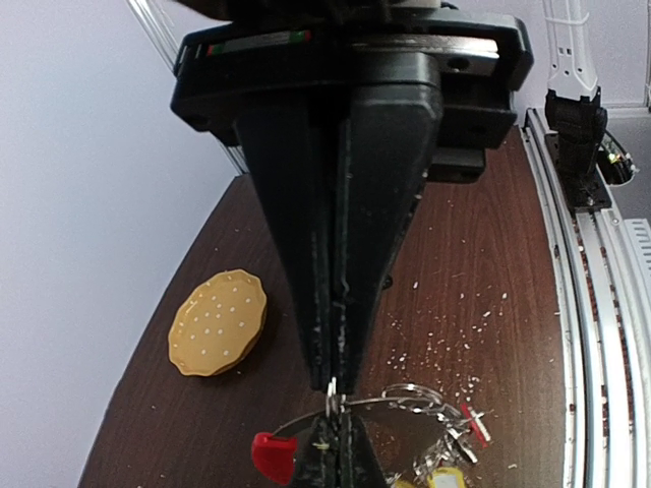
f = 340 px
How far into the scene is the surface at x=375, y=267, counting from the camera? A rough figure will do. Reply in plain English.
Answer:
Somewhere near 8 centimeters.
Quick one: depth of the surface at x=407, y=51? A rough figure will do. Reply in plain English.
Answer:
The depth is 7 centimeters.
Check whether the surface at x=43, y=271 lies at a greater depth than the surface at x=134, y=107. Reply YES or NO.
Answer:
NO
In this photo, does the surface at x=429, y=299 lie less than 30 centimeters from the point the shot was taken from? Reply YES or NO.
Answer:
NO
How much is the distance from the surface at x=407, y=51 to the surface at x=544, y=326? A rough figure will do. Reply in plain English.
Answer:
Around 36 centimeters, point to point.
